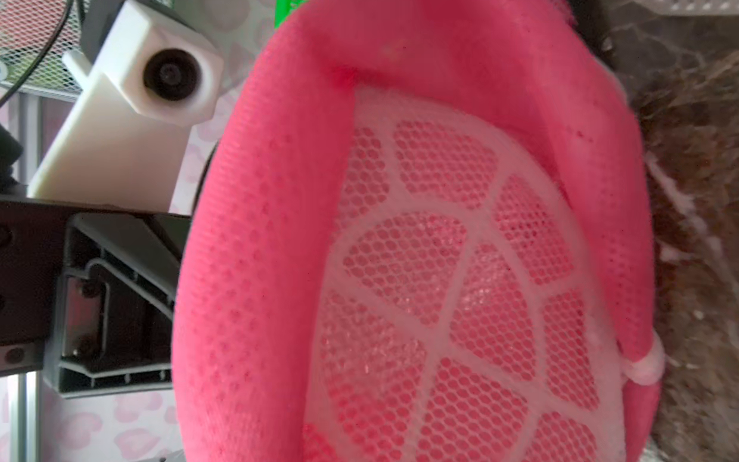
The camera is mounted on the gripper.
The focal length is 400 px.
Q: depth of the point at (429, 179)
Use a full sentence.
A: The point at (429, 179) lies at roughly 12.9cm from the camera.
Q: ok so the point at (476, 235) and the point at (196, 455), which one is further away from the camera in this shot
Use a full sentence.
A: Ranking the point at (476, 235) and the point at (196, 455) by depth, the farther comes out as the point at (476, 235).
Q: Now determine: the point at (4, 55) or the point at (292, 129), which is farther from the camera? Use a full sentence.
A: For the point at (4, 55) versus the point at (292, 129), the deeper object is the point at (4, 55).
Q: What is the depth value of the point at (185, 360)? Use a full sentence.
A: The camera is separated from the point at (185, 360) by 8.9cm.
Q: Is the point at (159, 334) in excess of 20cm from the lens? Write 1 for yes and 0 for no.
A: 0
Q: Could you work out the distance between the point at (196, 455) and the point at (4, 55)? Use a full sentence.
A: Taking depth into account, the point at (196, 455) and the point at (4, 55) are 60.3cm apart.
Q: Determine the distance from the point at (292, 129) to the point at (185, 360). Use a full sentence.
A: The point at (292, 129) and the point at (185, 360) sit about 5.4cm from each other.
